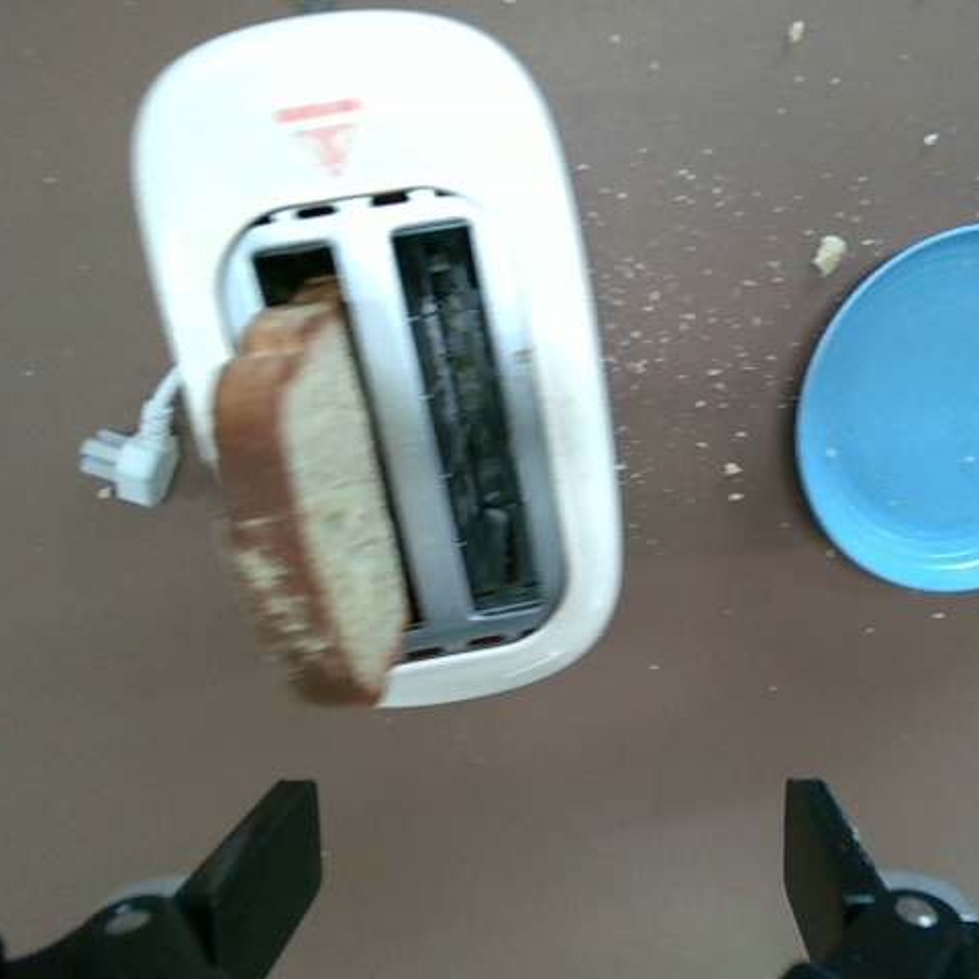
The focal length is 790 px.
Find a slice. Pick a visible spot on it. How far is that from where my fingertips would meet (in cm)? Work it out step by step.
Where the fingertips would meet: pixel (554, 797), depth ~ 16.4 cm
Slice: pixel (315, 541), depth ~ 19.0 cm
Ahead = object depth - fingertip depth = 19.0 - 16.4 = 2.6 cm
Right of the fingertips ~ -5.9 cm
Down from the fingertips ~ -5.2 cm
Total distance = sqrt(ahead**2 + right**2 + down**2) = sqrt(2.6**2 + (-5.9)**2 + (-5.2)**2) = 8.3 cm
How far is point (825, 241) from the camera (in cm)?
40.4
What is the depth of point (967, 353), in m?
0.42
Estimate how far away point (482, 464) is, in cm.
26.9
